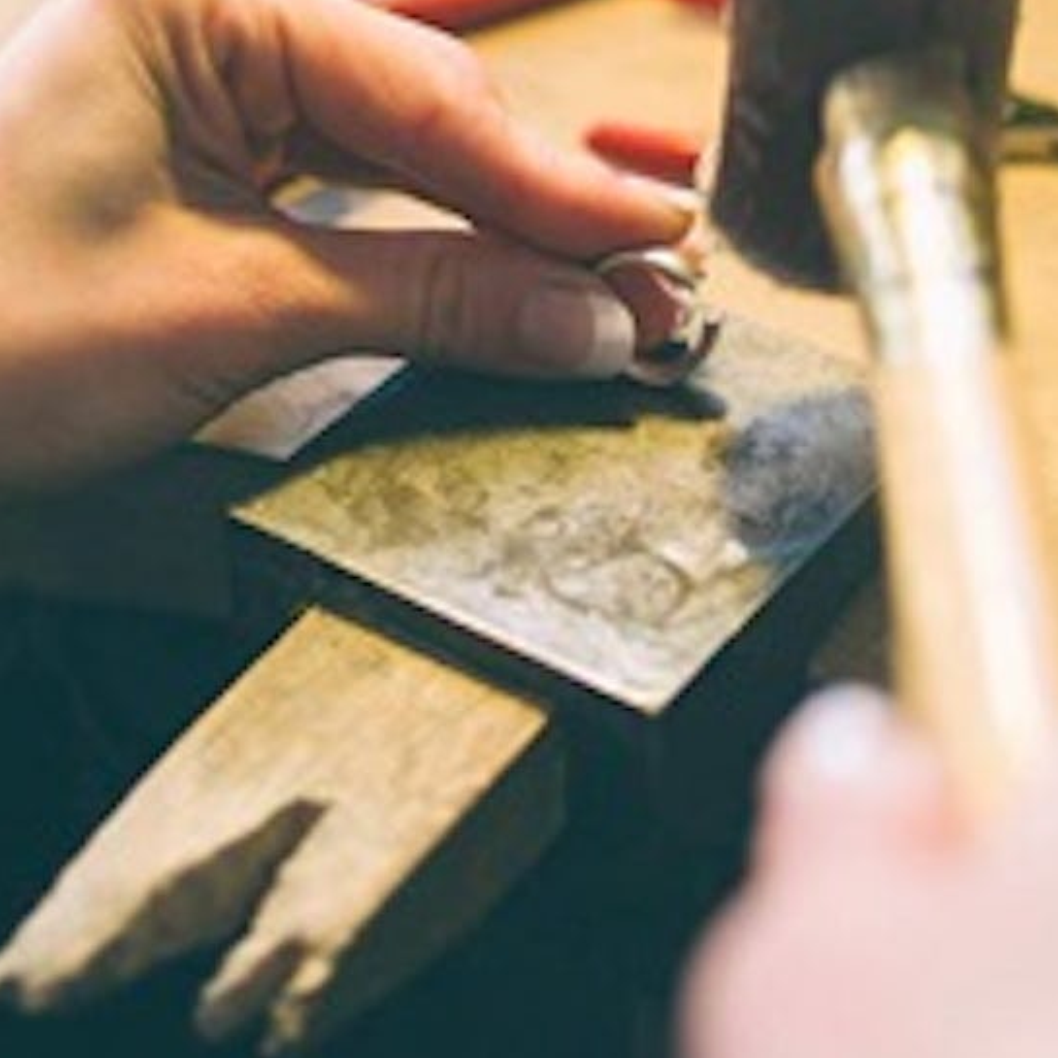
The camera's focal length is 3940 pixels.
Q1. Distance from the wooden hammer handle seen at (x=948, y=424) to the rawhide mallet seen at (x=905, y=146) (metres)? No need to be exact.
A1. Approx. 0.06 meters.

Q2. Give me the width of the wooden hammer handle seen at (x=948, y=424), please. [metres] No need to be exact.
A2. Approx. 0.02 meters.

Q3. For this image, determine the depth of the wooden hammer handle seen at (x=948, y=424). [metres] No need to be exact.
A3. Approx. 0.59 meters.

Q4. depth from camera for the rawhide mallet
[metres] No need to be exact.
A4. Approx. 0.63 meters.

